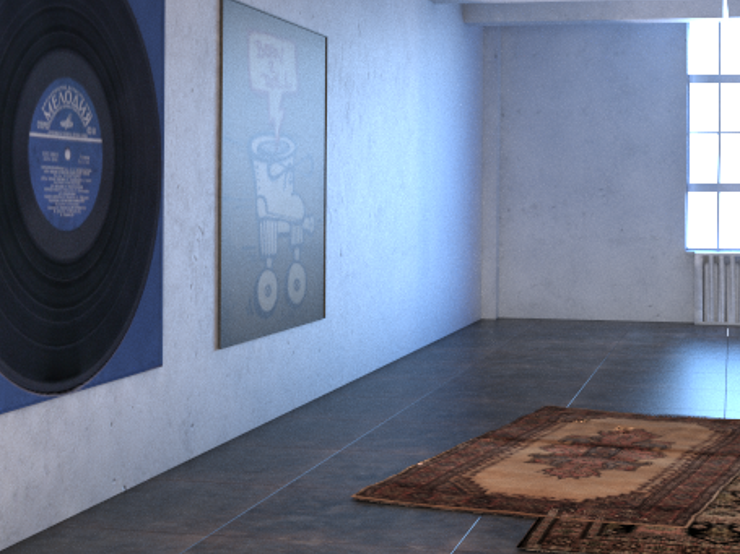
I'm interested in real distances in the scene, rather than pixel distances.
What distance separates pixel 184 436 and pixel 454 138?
26.9 ft

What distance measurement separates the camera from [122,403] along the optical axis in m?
7.35

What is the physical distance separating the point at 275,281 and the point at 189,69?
202cm

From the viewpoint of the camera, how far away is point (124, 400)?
737 cm

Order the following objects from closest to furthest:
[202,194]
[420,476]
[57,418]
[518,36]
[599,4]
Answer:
[57,418], [420,476], [202,194], [599,4], [518,36]

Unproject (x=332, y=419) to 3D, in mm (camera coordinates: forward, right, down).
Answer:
(9708, -247, 954)

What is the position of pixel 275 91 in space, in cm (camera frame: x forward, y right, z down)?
(956, -63, -124)

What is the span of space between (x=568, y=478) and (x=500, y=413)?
2436mm

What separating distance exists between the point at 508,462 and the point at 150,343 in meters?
2.07

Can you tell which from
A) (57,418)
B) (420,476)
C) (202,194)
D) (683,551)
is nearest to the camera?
(683,551)

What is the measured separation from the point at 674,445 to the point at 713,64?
963cm

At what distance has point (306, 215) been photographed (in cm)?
1032

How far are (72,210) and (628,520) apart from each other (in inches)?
116

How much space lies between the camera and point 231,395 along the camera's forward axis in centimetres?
892

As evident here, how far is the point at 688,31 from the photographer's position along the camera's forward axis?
56.4 ft

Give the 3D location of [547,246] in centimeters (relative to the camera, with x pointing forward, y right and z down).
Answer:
(1764, 218, -38)

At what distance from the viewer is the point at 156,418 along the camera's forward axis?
778cm

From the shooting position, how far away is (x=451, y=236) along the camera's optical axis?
1569 cm

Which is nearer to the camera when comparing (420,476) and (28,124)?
(28,124)

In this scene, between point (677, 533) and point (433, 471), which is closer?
point (677, 533)

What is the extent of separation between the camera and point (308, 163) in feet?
33.9

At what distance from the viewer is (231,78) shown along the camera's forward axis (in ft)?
28.6

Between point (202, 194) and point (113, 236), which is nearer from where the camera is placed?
point (113, 236)
